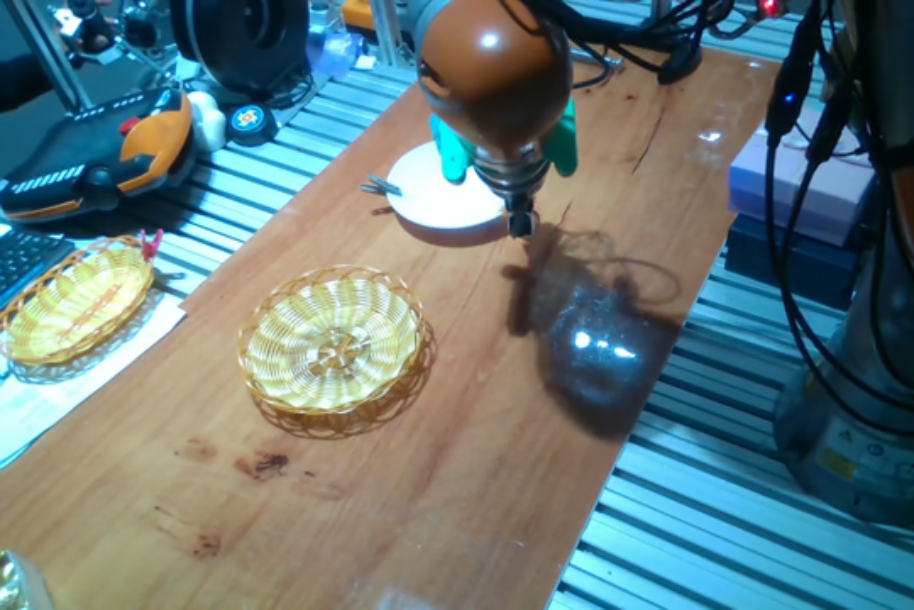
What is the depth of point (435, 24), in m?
0.61
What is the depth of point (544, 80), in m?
0.60
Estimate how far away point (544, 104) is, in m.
0.61
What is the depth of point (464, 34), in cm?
58.9
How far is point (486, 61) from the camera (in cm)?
58.0
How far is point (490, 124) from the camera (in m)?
0.61
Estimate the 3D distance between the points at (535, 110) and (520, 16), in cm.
7.1
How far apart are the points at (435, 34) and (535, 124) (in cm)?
10.4
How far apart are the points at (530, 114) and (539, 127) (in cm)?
3.2
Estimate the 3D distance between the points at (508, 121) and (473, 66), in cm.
5.2
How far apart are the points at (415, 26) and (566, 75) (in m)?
0.14
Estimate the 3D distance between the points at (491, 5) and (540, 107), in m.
0.08
